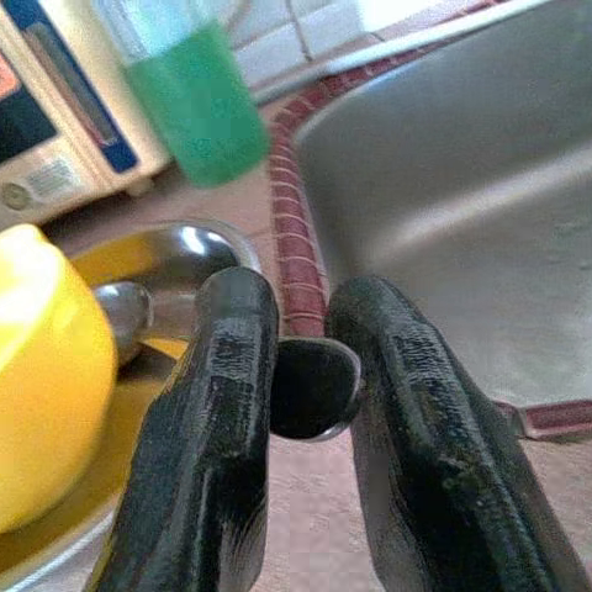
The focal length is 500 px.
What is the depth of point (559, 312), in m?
0.32
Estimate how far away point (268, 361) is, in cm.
7.3
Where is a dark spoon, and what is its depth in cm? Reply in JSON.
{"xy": [315, 389], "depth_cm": 7.9}
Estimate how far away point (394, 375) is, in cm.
6.9
